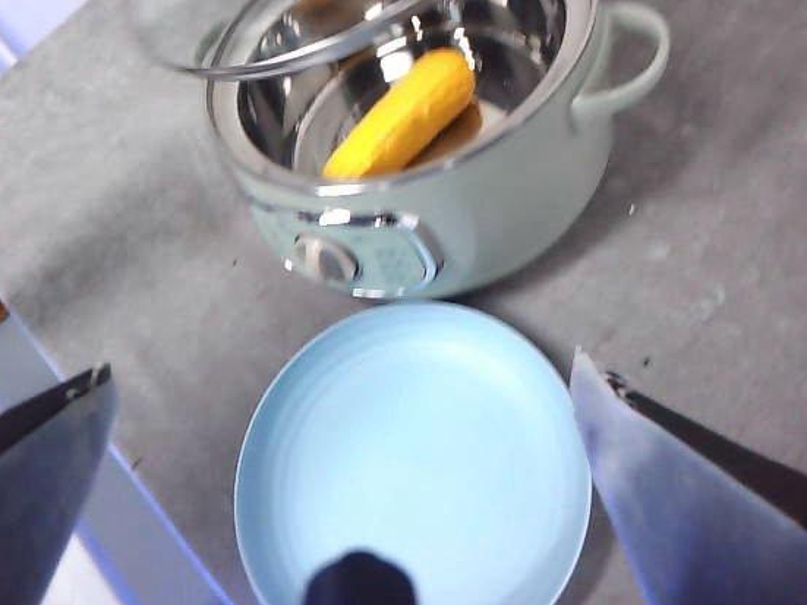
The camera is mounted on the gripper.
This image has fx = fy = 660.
To line the gripper up with the corn, it needs to move 3.3 centimetres right.
Along the tool axis, the corn sits beyond the tool tip by 31.2 centimetres.
In the tool frame, the up-or-down offset from the tool line to the corn is 0.3 centimetres up.
